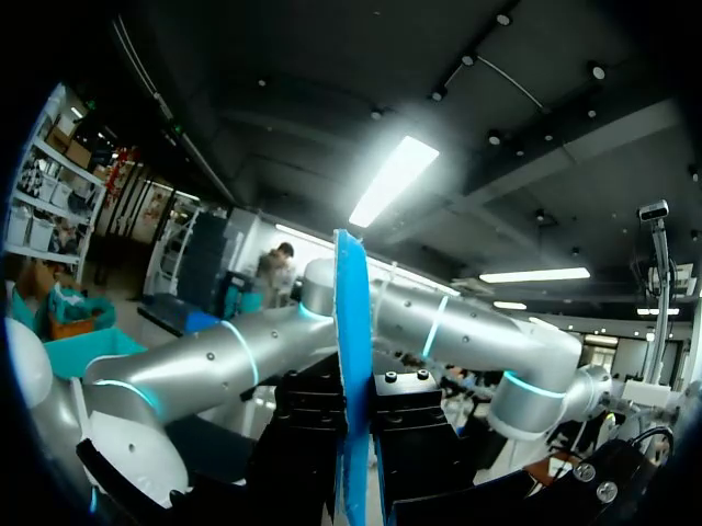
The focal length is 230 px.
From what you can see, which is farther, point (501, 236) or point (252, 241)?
point (252, 241)

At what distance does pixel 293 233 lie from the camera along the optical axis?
16.648 feet

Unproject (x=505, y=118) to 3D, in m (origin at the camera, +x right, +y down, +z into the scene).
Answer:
(1.322, -1.356, 1.435)

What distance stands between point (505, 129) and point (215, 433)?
2.767 metres

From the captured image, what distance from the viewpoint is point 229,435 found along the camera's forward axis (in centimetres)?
48.3

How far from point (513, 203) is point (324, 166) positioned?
2813 mm

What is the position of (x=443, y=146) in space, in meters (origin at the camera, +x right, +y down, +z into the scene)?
(0.937, -1.348, 2.151)

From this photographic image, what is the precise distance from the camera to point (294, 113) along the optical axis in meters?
2.372

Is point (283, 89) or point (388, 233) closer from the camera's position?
point (283, 89)

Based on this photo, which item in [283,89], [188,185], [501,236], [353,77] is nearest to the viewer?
[353,77]

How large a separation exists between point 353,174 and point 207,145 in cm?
246.0

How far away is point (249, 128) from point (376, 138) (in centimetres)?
198.9

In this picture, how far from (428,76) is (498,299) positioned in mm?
5224

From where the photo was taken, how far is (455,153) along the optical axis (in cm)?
217.8

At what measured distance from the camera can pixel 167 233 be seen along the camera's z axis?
3258 millimetres

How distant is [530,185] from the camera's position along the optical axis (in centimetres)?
209.0

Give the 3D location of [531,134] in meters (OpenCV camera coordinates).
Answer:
(1.558, -1.217, 1.368)

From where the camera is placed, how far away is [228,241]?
5.468 feet

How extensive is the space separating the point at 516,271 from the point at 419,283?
2.194m

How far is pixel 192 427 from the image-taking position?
0.417 m

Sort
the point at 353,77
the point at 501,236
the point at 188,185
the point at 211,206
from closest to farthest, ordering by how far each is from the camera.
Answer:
1. the point at 353,77
2. the point at 501,236
3. the point at 188,185
4. the point at 211,206

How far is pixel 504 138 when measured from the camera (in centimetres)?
165.4

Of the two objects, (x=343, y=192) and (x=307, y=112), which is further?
(x=343, y=192)
